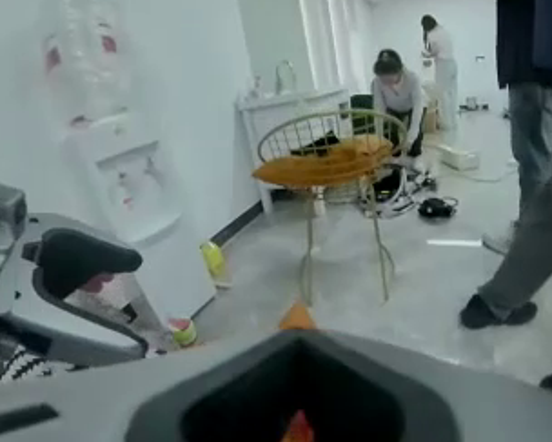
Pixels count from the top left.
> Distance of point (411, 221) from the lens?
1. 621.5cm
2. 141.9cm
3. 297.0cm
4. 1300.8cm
2
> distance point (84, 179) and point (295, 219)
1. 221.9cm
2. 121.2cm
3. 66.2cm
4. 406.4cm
2
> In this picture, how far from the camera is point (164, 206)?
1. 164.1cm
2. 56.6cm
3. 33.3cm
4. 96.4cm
4
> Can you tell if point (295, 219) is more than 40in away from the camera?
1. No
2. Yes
2
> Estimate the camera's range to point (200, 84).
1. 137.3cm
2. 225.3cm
1
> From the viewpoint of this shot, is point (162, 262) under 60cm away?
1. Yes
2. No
2
